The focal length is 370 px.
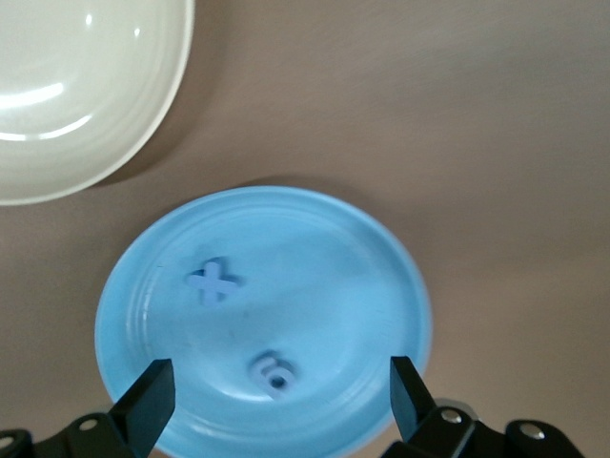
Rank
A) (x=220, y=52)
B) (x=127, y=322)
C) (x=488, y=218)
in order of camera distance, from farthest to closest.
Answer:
(x=488, y=218)
(x=127, y=322)
(x=220, y=52)

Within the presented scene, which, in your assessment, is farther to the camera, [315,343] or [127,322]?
[315,343]

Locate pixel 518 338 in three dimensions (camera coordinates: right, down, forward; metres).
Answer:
(0.155, 0.079, 0.268)

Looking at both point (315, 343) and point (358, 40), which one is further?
point (315, 343)

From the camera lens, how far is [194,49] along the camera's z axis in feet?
0.643

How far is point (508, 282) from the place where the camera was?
0.834 feet

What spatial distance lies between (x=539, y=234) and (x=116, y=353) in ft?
0.920

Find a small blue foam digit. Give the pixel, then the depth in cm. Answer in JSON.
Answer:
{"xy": [273, 370], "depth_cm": 24.2}

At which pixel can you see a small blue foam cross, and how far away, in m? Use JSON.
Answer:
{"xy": [213, 281], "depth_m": 0.222}

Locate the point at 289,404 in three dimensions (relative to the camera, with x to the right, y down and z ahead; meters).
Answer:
(-0.013, 0.122, 0.258)

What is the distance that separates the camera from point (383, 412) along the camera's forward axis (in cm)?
24.7

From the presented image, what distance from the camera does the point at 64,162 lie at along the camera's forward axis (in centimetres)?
19.1

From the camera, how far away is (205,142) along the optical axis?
8.25 inches

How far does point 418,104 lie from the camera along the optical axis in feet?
0.705

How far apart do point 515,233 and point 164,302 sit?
0.757 ft

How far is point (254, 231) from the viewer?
8.60 inches

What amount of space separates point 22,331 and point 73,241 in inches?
2.80

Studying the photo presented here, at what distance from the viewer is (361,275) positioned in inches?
9.20

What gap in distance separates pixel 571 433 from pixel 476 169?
0.796ft
